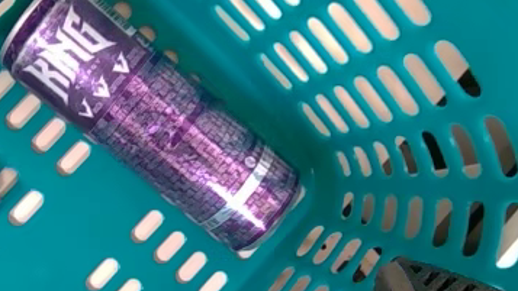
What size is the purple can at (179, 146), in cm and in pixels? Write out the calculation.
Physical size ≈ 15.2 cm
Endpoints: (27, 10), (272, 229)
Size in the image = √((272 - 27)² + (229 - 10)²) = 329 px
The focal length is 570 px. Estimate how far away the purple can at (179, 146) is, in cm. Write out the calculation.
Distance from the camera = focal length · physical size / size in the image = 570 · 15.2 / 329 = 26.3 cm
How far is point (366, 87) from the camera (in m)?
0.26
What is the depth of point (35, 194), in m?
0.31
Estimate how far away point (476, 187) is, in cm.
23.4
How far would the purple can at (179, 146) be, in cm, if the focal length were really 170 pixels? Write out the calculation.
Distance from the camera = focal length · physical size / size in the image = 170 · 15.2 / 329 = 7.9 cm
